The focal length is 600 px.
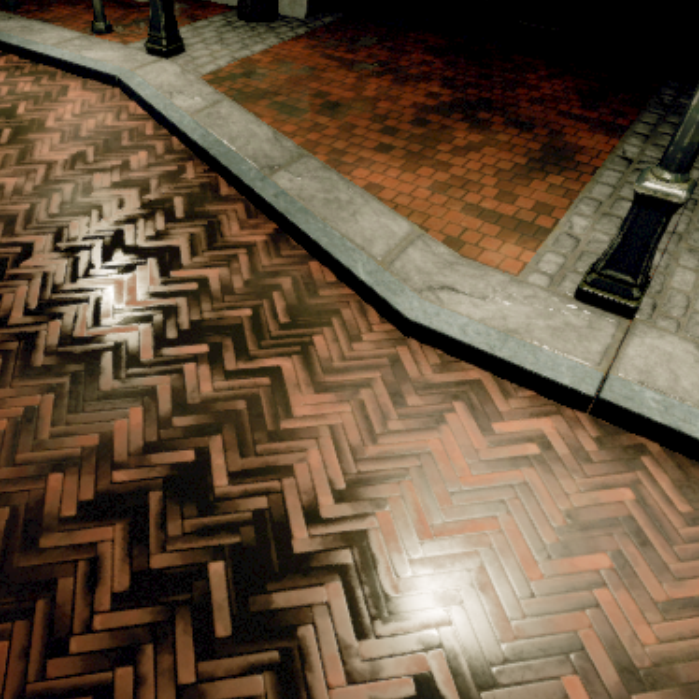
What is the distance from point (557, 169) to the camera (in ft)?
19.4

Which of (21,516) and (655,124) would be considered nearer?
(21,516)

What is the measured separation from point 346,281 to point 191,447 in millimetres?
1814

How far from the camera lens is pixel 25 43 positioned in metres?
7.48

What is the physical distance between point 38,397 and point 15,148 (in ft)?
11.7

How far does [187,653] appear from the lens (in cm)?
240

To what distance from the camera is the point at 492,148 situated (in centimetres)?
615

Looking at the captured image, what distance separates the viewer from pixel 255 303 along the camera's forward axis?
4.19 meters

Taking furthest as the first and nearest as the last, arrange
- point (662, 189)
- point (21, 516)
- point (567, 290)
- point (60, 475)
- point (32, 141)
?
point (32, 141)
point (567, 290)
point (662, 189)
point (60, 475)
point (21, 516)

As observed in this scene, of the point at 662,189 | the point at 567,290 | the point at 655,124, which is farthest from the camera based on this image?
the point at 655,124

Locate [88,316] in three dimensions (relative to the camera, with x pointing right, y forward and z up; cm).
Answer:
(-179, 390, 22)

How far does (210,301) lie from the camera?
416 centimetres

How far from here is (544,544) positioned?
3026 mm

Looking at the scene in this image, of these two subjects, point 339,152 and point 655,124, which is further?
point 655,124

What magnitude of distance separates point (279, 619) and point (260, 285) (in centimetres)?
247

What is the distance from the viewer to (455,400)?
3.69m

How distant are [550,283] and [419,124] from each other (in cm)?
285

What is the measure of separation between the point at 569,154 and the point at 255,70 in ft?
12.5

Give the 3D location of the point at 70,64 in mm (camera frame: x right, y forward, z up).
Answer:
(-3473, 7156, 3526)

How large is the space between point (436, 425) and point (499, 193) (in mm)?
2750

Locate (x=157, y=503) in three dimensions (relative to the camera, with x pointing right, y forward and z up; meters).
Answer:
(-0.98, 2.91, -0.79)

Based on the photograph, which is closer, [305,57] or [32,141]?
[32,141]

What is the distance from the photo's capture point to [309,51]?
803 centimetres
